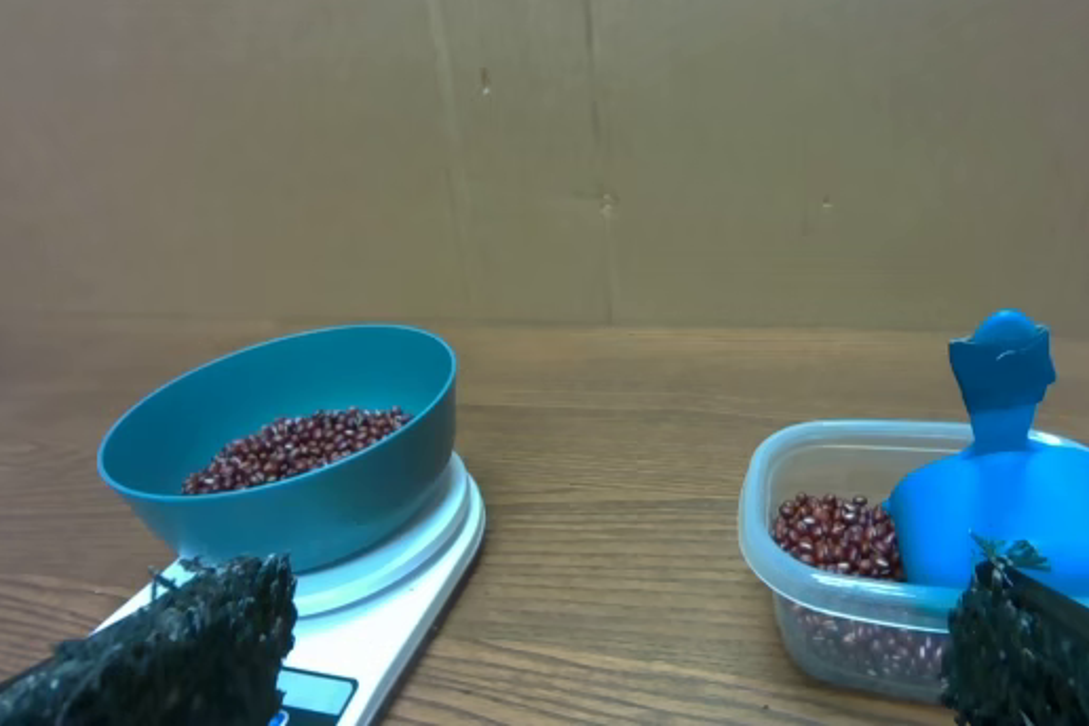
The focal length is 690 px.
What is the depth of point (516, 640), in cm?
32.2
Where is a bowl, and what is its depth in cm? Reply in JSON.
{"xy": [315, 516], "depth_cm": 29.1}
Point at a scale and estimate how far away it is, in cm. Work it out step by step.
Pixel: (372, 600)
Edges: (330, 566), (431, 634)
Span in the image = sqrt((431 - 330)^2 + (634 - 566)^2) = 122 px
True span: about 5.7 cm
Distance from the camera = focal length * true span / span in the image = 690 * 5.7 / 122 = 32.2 cm
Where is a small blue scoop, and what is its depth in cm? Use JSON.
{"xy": [1020, 490], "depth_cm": 23.9}
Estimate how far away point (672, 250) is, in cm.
61.7
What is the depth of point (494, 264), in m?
0.66
